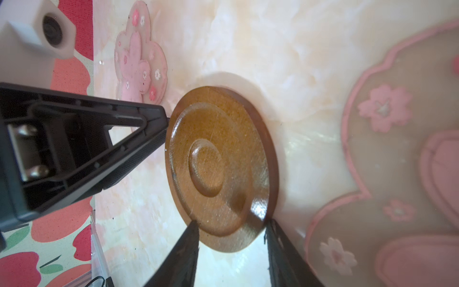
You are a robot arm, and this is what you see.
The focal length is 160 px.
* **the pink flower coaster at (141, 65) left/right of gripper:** Left
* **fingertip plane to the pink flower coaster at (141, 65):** 15.0cm
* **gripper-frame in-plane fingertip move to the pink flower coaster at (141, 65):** Left: 10.8cm; up: 7.3cm
